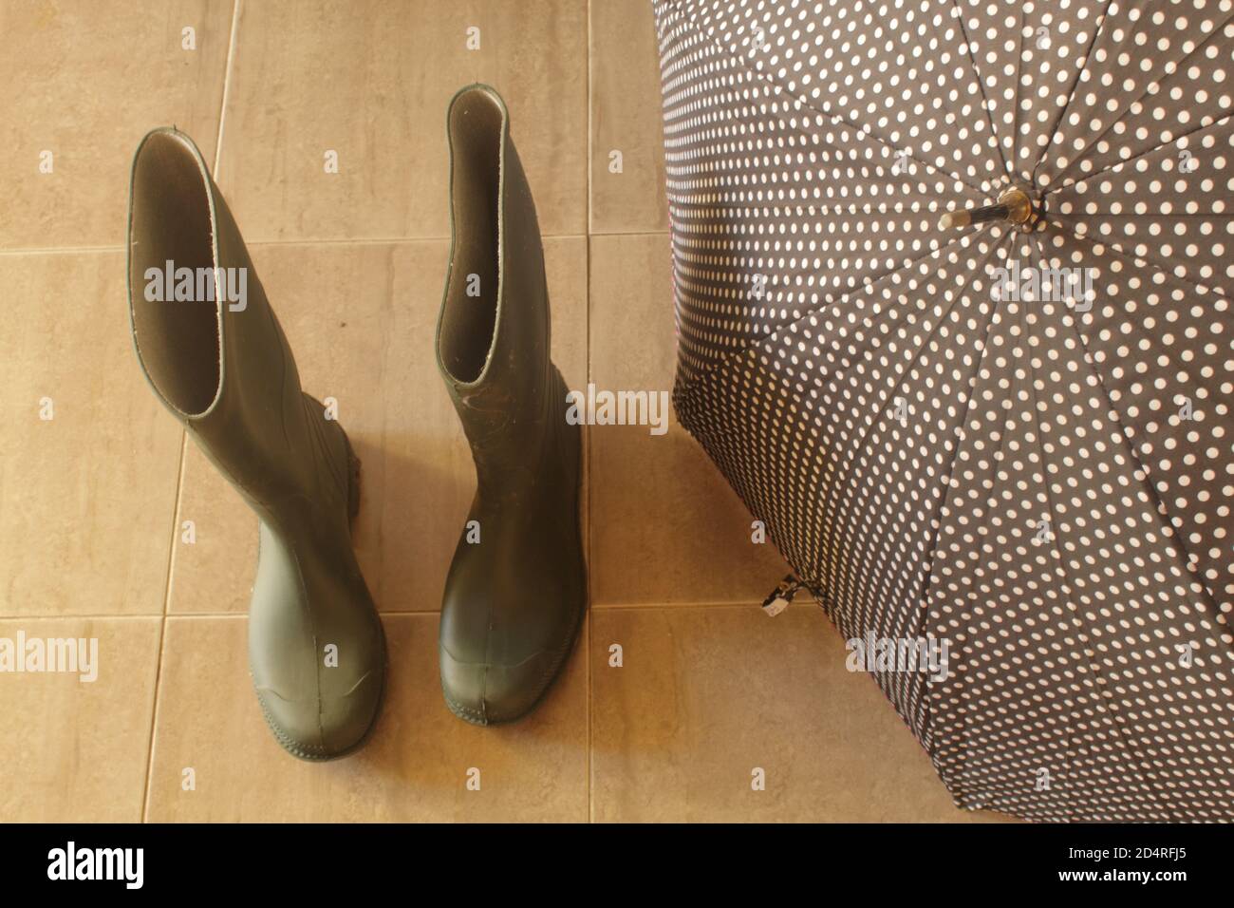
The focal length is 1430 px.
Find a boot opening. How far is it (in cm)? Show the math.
Position in the image: (473, 234)
Edge pixels: (465, 382), (480, 87)
Size in the image = sqrt((480 - 465)^2 + (382 - 87)^2) = 295 px
Real size: about 17.6 cm
Depth = focal length * real size / size in the image = 1430 * 17.6 / 295 = 85.3 cm
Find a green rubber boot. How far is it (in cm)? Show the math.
Position in the image: (506, 436)
Edge pixels: (481, 85), (516, 718)
Size in the image = sqrt((516 - 481)^2 + (718 - 85)^2) = 634 px
Real size: about 40.7 cm
Depth = focal length * real size / size in the image = 1430 * 40.7 / 634 = 91.8 cm
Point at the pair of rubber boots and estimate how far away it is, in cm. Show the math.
Position in the image: (321, 466)
Edge pixels: (173, 130), (479, 723)
Size in the image = sqrt((479 - 173)^2 + (723 - 130)^2) = 667 px
Real size: about 41.4 cm
Depth = focal length * real size / size in the image = 1430 * 41.4 / 667 = 88.8 cm
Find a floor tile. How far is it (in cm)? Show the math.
Position in the image: (373, 775)
Edge pixels: (158, 730), (584, 760)
Size in the image = sqrt((584 - 158)^2 + (760 - 730)^2) = 427 px
Real size: about 29.9 cm
Depth = focal length * real size / size in the image = 1430 * 29.9 / 427 = 100.1 cm
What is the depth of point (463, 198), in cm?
84.9
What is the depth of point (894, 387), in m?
0.752
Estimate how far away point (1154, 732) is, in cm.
76.2
